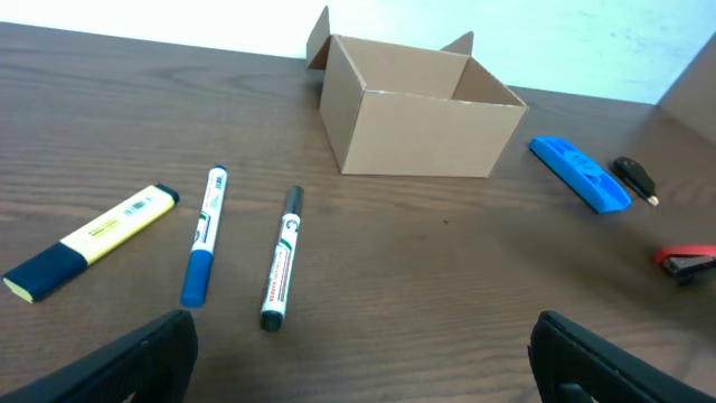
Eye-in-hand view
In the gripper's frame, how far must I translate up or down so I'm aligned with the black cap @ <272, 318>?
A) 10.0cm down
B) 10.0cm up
A) 10.0cm down

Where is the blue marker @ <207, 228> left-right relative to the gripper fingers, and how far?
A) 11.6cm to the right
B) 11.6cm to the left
B) 11.6cm to the left

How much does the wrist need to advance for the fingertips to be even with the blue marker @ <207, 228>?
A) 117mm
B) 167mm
B) 167mm

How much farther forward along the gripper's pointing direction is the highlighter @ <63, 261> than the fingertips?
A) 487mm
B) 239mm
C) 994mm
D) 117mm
D) 117mm

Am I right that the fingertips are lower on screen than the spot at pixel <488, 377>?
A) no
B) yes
A) no

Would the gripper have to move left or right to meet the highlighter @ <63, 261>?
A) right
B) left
B) left

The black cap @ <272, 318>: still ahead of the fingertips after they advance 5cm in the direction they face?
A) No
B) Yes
B) Yes

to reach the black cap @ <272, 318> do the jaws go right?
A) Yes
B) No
B) No

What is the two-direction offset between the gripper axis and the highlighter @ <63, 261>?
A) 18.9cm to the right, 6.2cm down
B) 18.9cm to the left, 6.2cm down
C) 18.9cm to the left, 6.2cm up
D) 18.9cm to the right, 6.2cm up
B) 18.9cm to the left, 6.2cm down

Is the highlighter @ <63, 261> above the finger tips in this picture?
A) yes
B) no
A) yes

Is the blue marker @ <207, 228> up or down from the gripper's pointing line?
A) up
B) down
B) down

